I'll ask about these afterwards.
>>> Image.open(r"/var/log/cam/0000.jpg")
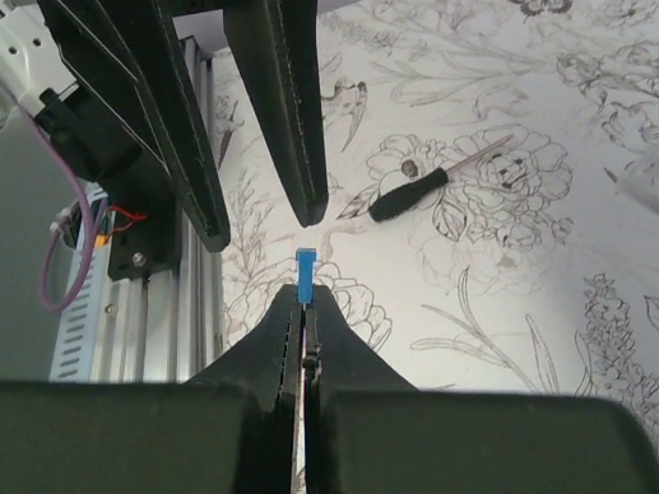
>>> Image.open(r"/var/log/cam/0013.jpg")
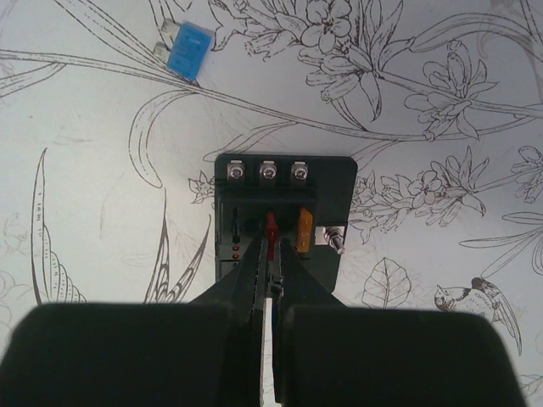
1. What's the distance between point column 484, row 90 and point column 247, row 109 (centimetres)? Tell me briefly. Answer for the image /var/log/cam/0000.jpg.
My estimate is 26.6 centimetres.
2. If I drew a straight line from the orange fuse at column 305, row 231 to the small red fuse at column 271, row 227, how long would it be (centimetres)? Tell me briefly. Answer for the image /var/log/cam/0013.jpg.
Best guess: 1.7 centimetres.
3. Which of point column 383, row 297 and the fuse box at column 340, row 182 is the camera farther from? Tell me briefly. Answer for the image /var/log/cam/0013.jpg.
Point column 383, row 297 is further.
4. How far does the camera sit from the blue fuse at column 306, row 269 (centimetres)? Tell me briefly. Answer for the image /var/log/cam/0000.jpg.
Estimated at 13.2 centimetres.
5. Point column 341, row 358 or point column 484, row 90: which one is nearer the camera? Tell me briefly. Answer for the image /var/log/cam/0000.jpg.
Going with point column 341, row 358.
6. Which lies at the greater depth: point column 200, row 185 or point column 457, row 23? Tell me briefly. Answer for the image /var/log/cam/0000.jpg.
Probably point column 457, row 23.
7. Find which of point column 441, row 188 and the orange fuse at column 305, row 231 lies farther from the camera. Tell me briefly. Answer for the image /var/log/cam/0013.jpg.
Point column 441, row 188, I'd say.
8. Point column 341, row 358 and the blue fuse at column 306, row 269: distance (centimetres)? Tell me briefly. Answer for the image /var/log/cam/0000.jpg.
Close to 4.5 centimetres.
